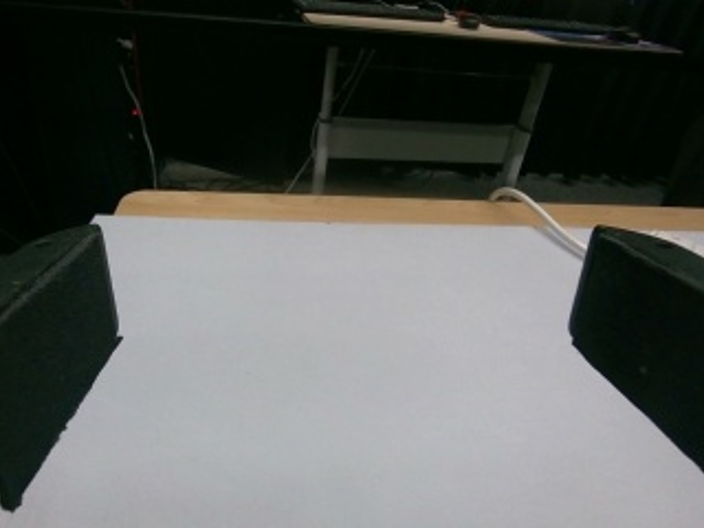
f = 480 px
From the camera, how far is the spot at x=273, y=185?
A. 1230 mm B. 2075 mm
B.
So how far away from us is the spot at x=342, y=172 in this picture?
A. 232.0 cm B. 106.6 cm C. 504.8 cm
A.
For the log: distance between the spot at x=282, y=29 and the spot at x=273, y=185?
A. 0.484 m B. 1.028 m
B.
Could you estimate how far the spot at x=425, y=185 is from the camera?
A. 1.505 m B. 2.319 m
B.
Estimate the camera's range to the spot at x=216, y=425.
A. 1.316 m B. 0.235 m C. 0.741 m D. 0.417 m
B.
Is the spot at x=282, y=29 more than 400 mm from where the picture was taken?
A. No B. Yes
B.
